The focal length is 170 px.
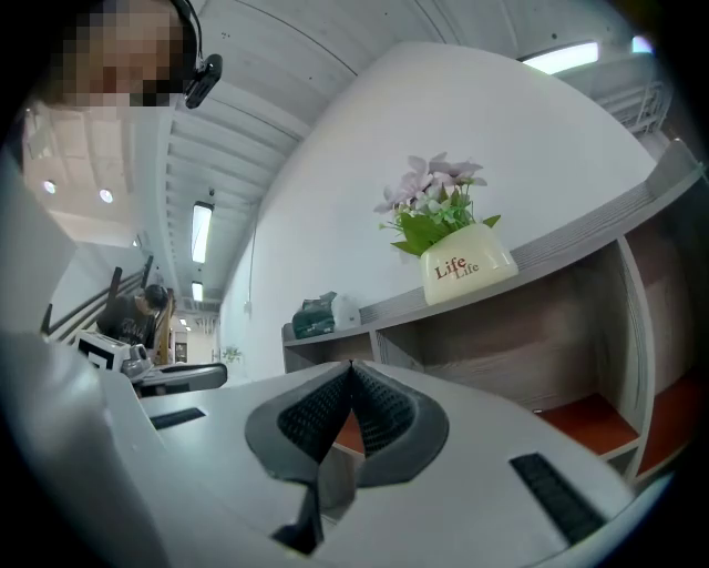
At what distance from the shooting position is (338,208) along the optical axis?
0.563 meters

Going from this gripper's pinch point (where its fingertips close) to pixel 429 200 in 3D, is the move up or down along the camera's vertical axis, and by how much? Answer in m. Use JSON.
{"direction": "up", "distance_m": 0.141}

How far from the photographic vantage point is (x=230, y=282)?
95.07 inches

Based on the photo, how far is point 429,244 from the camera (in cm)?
21.3

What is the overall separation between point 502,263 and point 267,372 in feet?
3.682

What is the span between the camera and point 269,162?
4.310ft

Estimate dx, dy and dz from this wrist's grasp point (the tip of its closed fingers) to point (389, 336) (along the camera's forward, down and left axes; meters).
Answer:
(0.139, 0.032, -0.059)

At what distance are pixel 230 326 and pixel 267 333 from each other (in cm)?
172.2

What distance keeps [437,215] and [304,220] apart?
27.22 inches

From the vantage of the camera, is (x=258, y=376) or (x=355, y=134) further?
(x=258, y=376)

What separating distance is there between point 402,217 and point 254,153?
5.861ft

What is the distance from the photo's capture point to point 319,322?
1.200 ft

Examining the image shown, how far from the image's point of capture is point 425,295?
221mm

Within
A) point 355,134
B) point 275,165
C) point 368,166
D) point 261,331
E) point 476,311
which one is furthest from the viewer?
point 275,165

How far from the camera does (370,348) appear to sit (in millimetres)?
381

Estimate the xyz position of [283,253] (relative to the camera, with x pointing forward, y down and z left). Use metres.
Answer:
(0.862, -0.149, 0.391)

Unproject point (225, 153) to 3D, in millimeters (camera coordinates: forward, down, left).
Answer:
(1089, -1177, 1199)

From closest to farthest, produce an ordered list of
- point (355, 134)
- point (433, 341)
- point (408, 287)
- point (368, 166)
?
point (433, 341) < point (408, 287) < point (368, 166) < point (355, 134)

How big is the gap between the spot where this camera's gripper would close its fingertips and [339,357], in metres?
0.374

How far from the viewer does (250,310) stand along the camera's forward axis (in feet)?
4.035

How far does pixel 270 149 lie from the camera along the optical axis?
1.195 metres

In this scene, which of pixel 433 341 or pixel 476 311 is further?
pixel 433 341

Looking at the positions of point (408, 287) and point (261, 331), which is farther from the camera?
point (261, 331)

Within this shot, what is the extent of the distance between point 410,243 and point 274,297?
2.766ft

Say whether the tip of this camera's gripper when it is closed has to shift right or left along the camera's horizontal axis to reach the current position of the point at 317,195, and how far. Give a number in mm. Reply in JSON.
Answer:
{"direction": "left", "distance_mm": 163}

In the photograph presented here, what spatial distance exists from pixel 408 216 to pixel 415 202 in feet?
0.077

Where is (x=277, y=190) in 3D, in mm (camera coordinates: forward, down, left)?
(1243, -767, 656)
